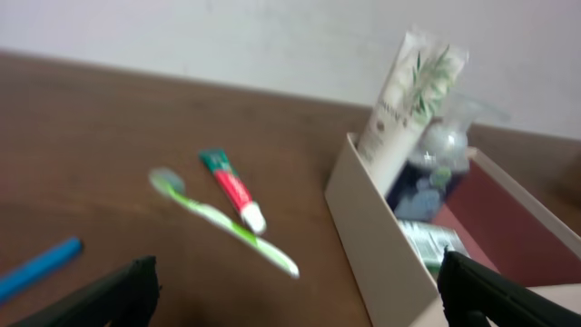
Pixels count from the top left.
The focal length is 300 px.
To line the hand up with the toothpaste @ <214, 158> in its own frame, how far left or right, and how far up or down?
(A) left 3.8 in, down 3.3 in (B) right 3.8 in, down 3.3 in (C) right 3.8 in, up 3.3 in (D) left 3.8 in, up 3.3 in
A
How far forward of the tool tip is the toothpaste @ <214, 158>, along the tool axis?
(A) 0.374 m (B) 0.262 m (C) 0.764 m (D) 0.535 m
B
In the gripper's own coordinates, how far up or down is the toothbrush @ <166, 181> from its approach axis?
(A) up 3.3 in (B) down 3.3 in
B
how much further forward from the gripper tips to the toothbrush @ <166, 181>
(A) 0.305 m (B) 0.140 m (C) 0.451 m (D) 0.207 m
D
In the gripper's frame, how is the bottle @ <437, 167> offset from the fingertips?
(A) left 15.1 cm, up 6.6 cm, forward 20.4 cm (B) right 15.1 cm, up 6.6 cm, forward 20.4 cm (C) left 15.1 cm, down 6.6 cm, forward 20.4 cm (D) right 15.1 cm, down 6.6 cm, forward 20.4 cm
D
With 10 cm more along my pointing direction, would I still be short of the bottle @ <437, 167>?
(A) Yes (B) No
A
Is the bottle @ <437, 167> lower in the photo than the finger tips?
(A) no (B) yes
A
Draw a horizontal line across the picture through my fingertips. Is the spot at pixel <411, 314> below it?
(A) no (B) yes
B
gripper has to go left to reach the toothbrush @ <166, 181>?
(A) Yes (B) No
A
